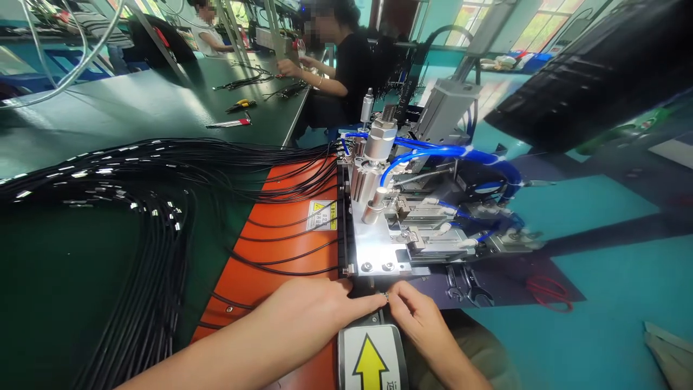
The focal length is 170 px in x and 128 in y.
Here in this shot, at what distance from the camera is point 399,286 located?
21.8 cm

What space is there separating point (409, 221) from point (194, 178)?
0.442 metres

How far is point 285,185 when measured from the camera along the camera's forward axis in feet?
1.176

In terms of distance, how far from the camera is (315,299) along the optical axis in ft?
0.508

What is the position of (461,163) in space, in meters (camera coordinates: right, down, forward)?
(0.166, -0.064, 0.254)

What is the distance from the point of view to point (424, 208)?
0.986ft

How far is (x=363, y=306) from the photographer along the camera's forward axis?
0.172m

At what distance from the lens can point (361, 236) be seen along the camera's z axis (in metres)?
0.195

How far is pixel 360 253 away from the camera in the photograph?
17.9cm

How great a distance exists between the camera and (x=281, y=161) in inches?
16.58

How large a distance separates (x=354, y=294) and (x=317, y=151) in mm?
411

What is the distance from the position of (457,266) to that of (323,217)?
0.327 meters

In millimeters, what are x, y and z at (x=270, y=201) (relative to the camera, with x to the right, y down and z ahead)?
(-144, 11, 313)

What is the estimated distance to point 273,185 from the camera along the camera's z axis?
1.169 ft

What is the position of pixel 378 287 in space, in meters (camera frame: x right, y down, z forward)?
(0.037, 0.151, 0.215)
